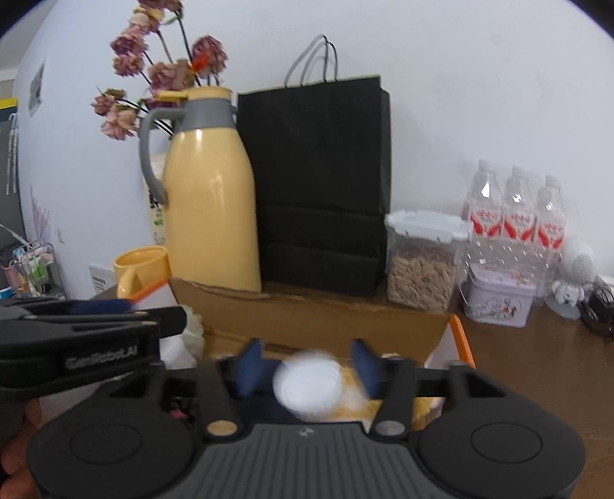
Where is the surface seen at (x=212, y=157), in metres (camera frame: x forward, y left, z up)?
(0.324, 0.119, 0.151)

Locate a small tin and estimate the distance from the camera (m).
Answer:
(499, 299), 0.331 m

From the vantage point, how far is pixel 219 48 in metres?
0.305

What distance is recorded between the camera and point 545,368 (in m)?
0.245

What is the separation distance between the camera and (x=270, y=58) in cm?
44.7

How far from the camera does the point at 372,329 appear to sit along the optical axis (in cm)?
26.8

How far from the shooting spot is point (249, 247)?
15.49 inches

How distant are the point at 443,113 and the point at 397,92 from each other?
86mm

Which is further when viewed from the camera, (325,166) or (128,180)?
(128,180)

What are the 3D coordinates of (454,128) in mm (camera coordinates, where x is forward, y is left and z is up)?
(384, -245, 247)

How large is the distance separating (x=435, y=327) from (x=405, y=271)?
0.145 meters

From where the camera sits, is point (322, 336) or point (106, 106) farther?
point (106, 106)

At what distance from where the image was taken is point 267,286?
0.478 meters

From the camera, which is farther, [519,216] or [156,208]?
[156,208]

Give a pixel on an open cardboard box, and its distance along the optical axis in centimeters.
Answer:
(326,319), 27.8 centimeters

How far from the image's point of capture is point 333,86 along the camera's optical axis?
33.9 centimetres

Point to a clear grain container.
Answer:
[422, 265]

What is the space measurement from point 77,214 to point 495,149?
1.459 meters

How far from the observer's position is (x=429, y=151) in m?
0.418
